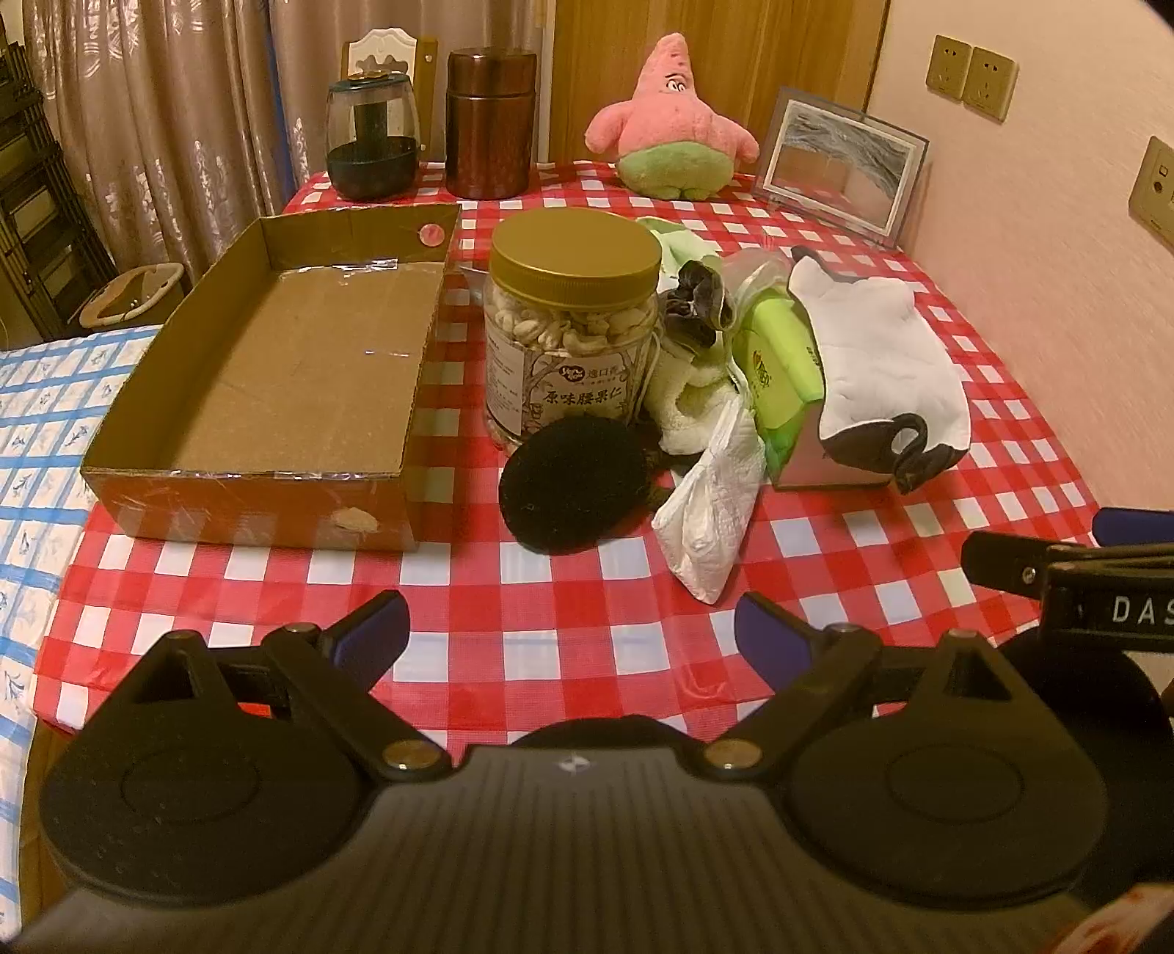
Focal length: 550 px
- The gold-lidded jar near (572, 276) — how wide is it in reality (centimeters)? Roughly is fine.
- 9 cm.
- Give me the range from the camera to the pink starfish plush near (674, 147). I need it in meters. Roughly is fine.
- 0.58 m.
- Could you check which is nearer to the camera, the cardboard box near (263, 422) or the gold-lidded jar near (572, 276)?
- The gold-lidded jar.
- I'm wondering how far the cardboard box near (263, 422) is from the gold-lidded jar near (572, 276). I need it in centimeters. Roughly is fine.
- 25 cm.
